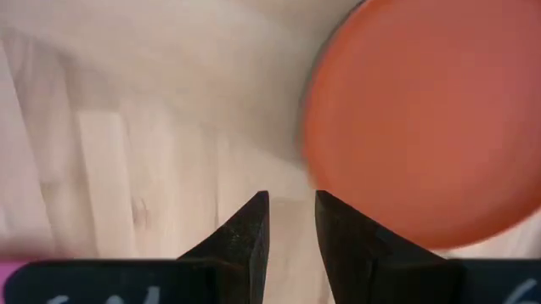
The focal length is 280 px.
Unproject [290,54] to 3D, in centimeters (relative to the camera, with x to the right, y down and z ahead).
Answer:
(1.4, -7.1, 20.1)

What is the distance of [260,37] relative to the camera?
0.641 feet

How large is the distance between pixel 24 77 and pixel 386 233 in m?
0.31

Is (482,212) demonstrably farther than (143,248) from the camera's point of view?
No

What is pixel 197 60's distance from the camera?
0.637 ft

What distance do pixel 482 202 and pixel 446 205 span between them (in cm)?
3.1

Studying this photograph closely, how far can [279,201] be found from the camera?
285 millimetres

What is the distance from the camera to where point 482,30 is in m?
0.19

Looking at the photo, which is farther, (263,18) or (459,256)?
(459,256)

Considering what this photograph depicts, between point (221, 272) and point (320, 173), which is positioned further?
point (320, 173)

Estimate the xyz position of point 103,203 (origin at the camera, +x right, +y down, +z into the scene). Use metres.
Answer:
(-0.174, 0.053, 0.282)

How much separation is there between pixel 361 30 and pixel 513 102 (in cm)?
13.6

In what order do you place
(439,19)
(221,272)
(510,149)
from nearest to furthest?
(221,272), (439,19), (510,149)

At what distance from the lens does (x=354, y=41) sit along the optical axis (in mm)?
193

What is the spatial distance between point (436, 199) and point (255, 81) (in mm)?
187

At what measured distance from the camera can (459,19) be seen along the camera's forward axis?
0.19 metres

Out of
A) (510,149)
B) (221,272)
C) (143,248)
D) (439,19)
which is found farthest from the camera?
(143,248)

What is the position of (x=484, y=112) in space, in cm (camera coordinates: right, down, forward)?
(16.8, -3.1, 21.4)

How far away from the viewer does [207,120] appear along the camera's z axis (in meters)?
0.25

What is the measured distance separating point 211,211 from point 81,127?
145 mm

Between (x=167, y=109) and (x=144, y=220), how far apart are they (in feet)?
0.41

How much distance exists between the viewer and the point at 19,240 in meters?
0.30

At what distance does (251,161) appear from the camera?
0.27 metres
